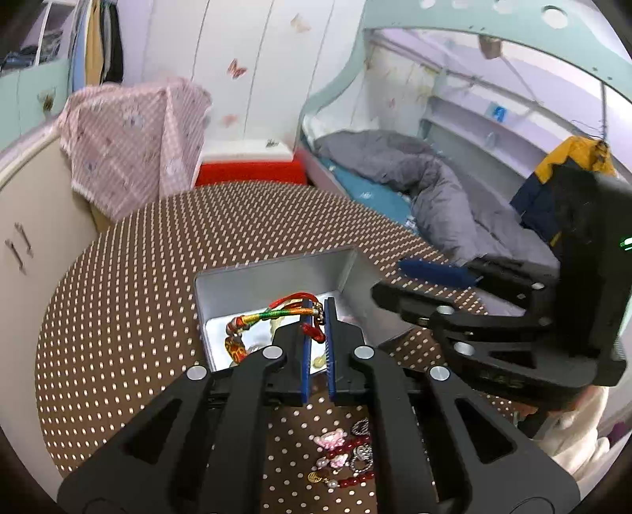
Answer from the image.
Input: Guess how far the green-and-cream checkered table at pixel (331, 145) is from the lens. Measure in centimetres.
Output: I can't answer that: there isn't a green-and-cream checkered table in the photo.
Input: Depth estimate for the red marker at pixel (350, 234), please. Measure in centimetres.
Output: I don't see a red marker.
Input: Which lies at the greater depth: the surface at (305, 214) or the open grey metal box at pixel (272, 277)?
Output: The surface at (305, 214)
